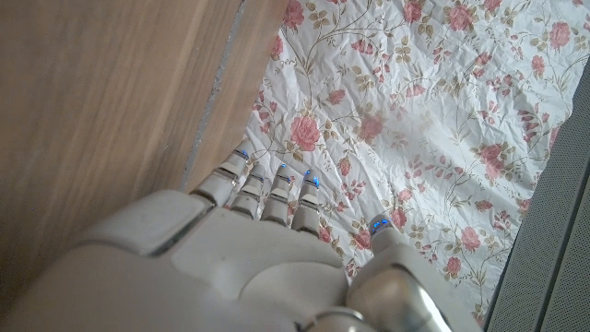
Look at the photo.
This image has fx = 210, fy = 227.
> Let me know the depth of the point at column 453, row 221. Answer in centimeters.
The camera is 57.5 centimeters from the point at column 453, row 221.
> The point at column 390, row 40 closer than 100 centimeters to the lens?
Yes.
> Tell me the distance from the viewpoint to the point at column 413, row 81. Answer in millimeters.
The point at column 413, row 81 sits about 532 millimeters away.
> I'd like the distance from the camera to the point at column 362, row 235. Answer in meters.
0.548 meters from the camera.
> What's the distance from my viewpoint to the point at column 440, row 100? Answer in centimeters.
The camera is 54.4 centimeters from the point at column 440, row 100.
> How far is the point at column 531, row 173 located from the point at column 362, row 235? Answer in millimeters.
Roughly 508 millimeters in a straight line.
